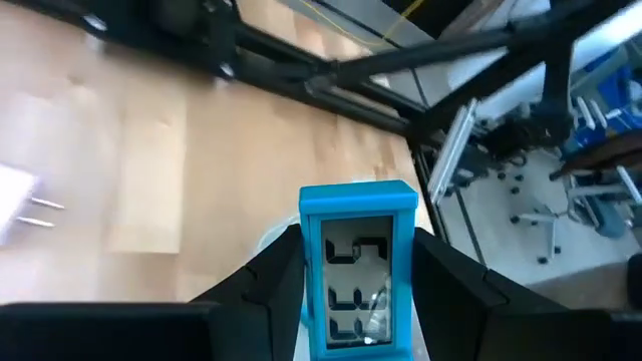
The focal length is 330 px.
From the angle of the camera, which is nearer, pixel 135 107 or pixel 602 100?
pixel 135 107

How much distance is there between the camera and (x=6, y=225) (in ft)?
0.616

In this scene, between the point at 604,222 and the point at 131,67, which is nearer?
the point at 131,67

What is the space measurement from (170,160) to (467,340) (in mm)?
262

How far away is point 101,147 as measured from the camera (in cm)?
24.1

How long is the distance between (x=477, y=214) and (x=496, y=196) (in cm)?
43.5

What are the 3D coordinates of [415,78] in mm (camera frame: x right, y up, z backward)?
(770, 883, -2711)

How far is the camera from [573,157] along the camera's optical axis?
2460 mm

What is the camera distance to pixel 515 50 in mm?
381

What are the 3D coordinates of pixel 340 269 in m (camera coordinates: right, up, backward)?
(0.005, -0.025, -0.097)

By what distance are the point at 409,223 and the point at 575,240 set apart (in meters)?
3.901

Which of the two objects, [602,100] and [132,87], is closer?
[132,87]

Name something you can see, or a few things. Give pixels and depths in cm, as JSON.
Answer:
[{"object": "light blue block", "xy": [358, 269], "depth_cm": 9.7}]

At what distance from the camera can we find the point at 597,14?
0.333 m

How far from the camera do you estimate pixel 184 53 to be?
296mm

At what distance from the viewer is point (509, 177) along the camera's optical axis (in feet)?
9.591

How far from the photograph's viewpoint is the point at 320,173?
366 mm

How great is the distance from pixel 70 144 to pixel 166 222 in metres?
0.085
